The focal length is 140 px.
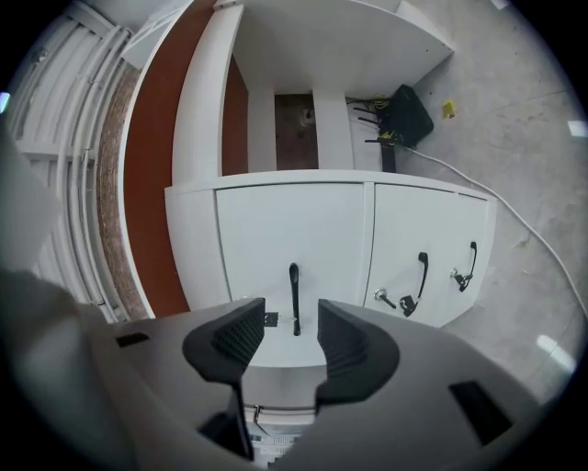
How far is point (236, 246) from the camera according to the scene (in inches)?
6.06

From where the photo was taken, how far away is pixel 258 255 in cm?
15.6

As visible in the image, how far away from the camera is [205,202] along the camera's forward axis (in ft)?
0.477

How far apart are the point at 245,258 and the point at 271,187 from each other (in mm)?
85

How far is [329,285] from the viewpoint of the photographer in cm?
16.2

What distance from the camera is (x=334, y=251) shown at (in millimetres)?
155

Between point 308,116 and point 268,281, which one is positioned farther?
point 308,116

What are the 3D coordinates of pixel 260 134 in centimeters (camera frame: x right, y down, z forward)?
(-13.2, -41.7, 52.0)

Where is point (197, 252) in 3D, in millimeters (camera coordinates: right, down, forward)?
(-117, 26, 154)

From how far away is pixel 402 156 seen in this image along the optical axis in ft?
1.711

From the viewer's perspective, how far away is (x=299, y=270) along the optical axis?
159mm

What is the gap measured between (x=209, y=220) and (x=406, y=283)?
0.281 m

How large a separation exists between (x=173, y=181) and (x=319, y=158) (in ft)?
1.678

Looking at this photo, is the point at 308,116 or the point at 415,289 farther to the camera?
the point at 308,116

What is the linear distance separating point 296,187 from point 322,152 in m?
0.478

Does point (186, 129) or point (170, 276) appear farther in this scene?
point (170, 276)

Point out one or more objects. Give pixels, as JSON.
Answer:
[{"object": "black box", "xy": [408, 110]}]

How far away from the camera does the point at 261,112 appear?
0.496 metres
